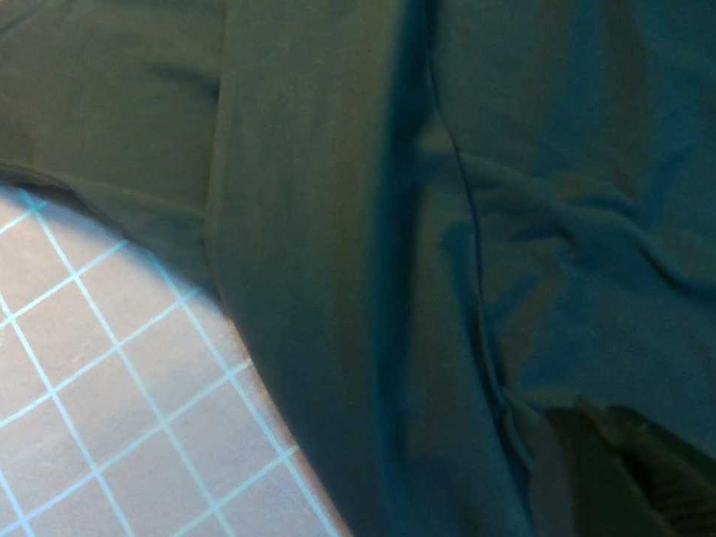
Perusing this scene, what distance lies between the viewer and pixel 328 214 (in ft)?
1.130

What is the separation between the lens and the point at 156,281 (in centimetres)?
34.5

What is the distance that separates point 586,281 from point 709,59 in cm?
14.3

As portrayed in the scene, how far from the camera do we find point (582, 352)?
1.049 ft

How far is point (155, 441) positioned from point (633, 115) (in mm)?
291

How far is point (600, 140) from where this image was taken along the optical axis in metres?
0.354

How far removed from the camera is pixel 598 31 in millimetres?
375

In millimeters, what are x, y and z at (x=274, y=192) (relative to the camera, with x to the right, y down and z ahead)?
(-44, -39, 352)

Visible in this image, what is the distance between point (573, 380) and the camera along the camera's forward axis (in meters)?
0.315

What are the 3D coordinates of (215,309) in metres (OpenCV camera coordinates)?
(-0.072, 0.021, 0.339)

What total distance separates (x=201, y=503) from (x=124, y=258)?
5.15 inches

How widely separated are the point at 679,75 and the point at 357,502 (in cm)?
27.3

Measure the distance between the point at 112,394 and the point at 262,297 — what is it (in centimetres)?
8.7

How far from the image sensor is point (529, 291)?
33.0 cm

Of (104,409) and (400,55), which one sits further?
(400,55)

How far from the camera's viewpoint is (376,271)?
331 mm

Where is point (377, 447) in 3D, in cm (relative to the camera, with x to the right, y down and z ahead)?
(0.9, 8.1, 30.3)

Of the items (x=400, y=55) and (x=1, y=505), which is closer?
(x=1, y=505)

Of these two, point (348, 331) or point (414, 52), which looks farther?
point (414, 52)

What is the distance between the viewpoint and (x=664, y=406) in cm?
31.1

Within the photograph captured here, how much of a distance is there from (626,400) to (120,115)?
11.73 inches
